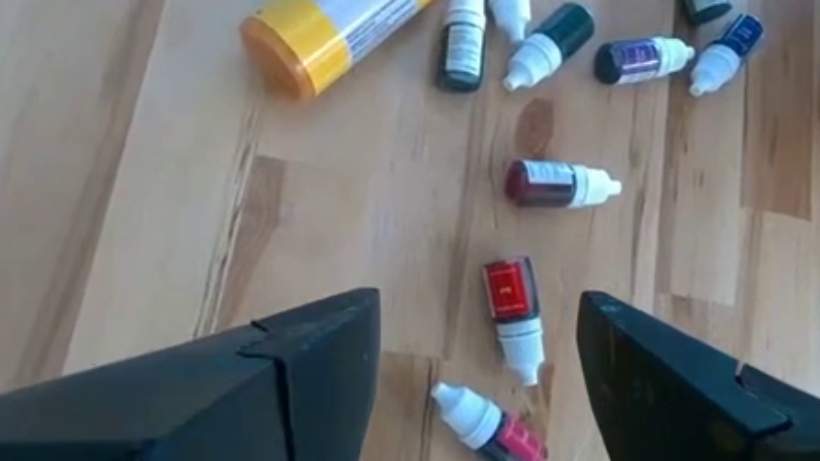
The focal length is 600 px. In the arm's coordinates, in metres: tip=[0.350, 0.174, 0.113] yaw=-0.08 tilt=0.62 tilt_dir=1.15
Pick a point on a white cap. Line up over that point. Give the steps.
White cap: at (469, 414)
Going straight down, the gripper lands at: (381, 331)
Gap right in the picture ≈ 0.031 m
Gap up in the picture ≈ -0.029 m
Picture right, in the arm's axes = (cos(yaw), sin(yaw)) = (cos(-0.08), sin(-0.08)) = (0.997, -0.080)
Picture up, in the arm's axes = (-sin(yaw), cos(yaw)) = (0.080, 0.997)
Move = gap right * picture right + gap up * picture up = 0.031 * (0.997, -0.080) + (-0.029) * (0.080, 0.997) = (0.029, -0.031) m
Target = tip + move = (0.350, 0.174) + (0.029, -0.031) = (0.379, 0.143) m
Distance to move = sqrt(0.029^2 + (-0.031)^2) = 0.042 m
Lined up before moving (within 0.02 m)? 0.042 >= 0.02, so no
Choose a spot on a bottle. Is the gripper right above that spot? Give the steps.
Bottle: at (315, 30)
Going straight down, the gripper lands at: (381, 331)
Gap right in the picture ≈ -0.031 m
Gap up in the picture ≈ 0.100 m
Picture right, in the arm's axes = (cos(yaw), sin(yaw)) = (cos(-0.08), sin(-0.08)) = (0.997, -0.080)
Picture up, in the arm's axes = (-sin(yaw), cos(yaw)) = (0.080, 0.997)
Move = gap right * picture right + gap up * picture up = -0.031 * (0.997, -0.080) + 0.100 * (0.080, 0.997) = (-0.023, 0.102) m
Target = tip + move = (0.350, 0.174) + (-0.023, 0.102) = (0.327, 0.276) m
Distance to move = sqrt((-0.023)^2 + 0.102^2) = 0.105 m
Lined up (within 0.02 m)? 0.105 >= 0.02, so no
